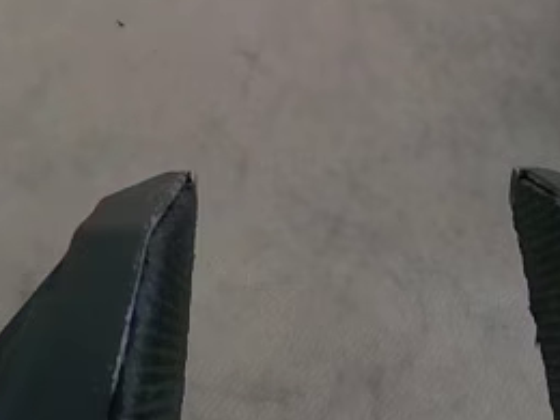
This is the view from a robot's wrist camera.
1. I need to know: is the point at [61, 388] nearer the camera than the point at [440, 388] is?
Yes.
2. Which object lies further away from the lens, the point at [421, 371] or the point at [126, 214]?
The point at [421, 371].
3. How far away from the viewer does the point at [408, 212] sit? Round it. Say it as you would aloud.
Seventeen centimetres.
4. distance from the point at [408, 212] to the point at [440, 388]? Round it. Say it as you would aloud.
Three centimetres.
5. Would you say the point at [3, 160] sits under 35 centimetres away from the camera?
Yes.
